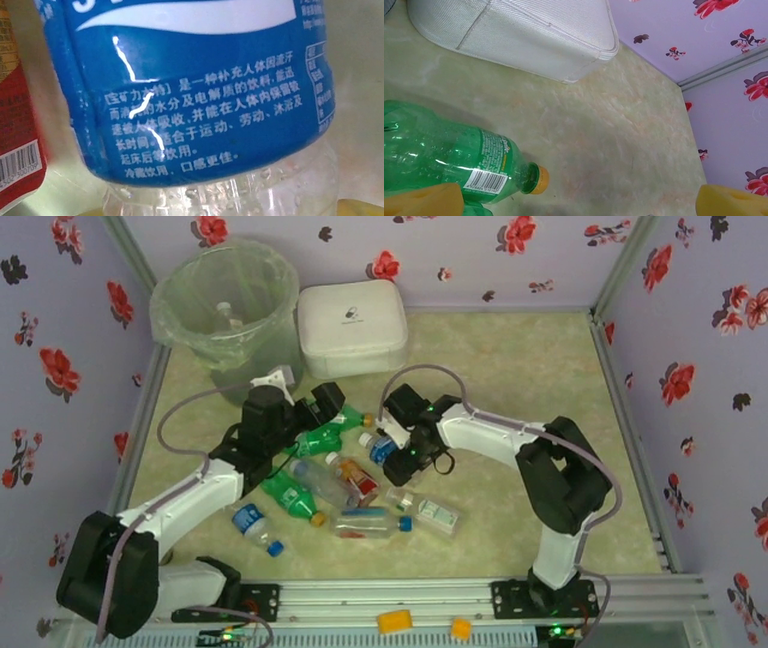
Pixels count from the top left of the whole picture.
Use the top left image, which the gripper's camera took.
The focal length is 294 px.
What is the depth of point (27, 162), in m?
0.100
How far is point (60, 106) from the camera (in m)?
0.117
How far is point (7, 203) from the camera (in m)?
0.093
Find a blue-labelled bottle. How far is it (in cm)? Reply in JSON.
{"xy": [188, 56], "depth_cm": 5.7}
